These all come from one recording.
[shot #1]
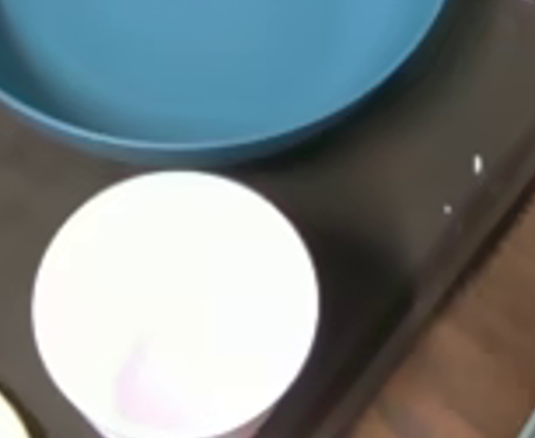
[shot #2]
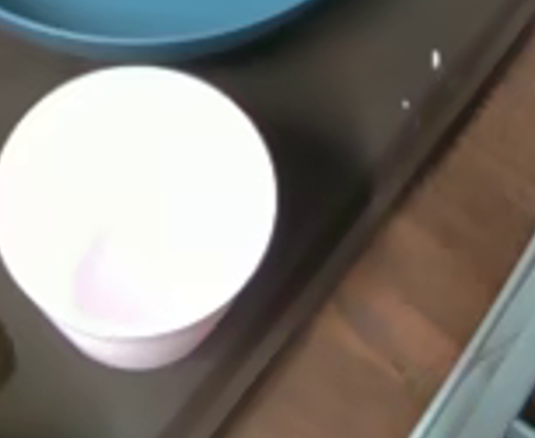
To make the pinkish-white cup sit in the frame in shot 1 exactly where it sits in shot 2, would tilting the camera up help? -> No.
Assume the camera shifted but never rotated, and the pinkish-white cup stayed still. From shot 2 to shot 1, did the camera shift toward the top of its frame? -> Yes.
